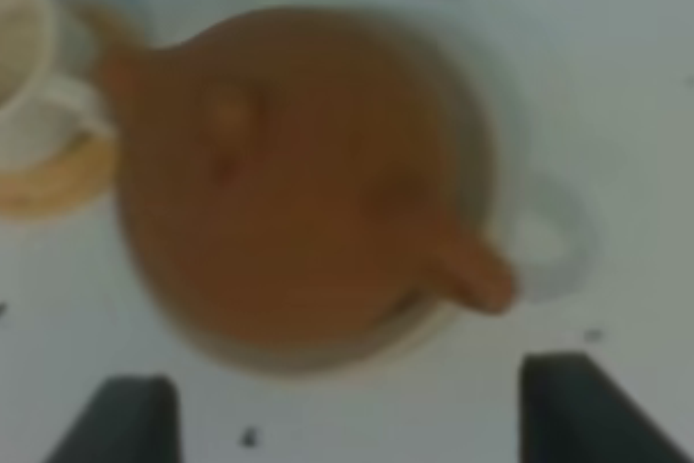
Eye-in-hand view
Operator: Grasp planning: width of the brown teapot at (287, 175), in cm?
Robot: 8.6cm
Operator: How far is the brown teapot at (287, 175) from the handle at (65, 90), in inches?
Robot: Close to 3.5in.
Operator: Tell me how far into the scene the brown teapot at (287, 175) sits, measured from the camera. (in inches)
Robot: Somewhere near 13.0in.
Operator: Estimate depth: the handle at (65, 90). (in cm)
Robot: That's 39.1cm.
